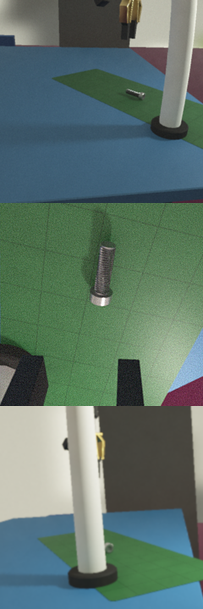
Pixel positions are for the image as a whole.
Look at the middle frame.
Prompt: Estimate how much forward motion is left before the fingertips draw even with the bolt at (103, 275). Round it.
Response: 0.16m along the approach axis.

